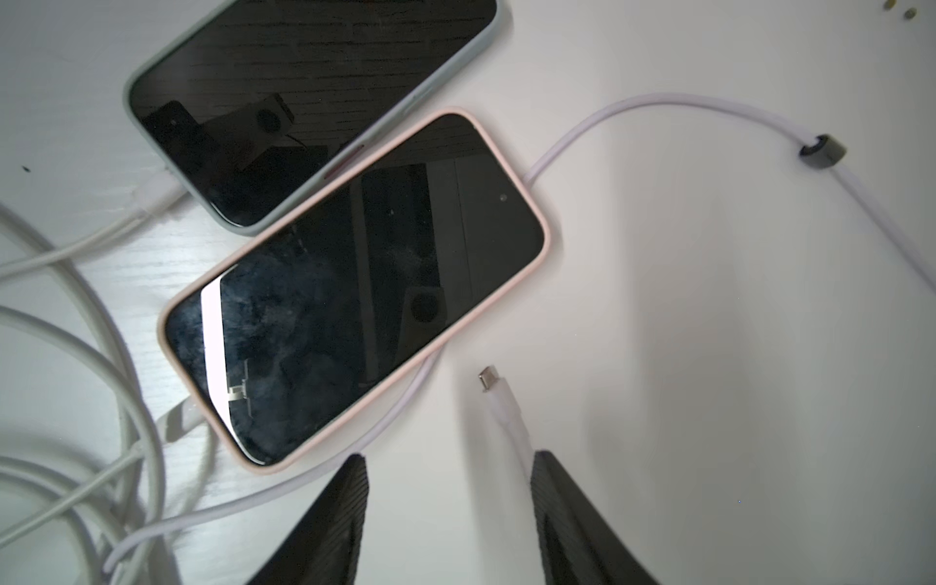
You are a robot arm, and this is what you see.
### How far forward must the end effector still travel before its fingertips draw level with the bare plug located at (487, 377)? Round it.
Roughly 6 centimetres.

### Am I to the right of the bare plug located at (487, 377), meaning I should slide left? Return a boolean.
False

